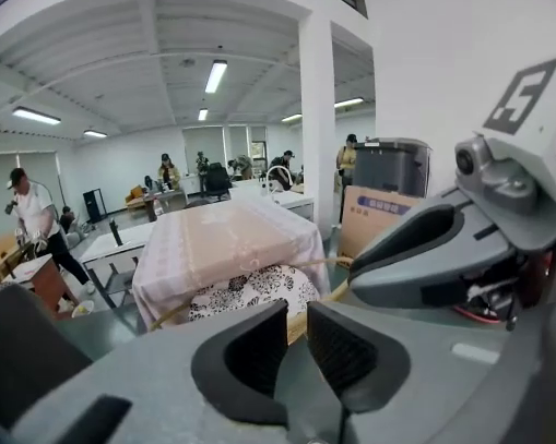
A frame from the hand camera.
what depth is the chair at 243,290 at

574 millimeters.

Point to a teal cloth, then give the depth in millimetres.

Not in this picture.

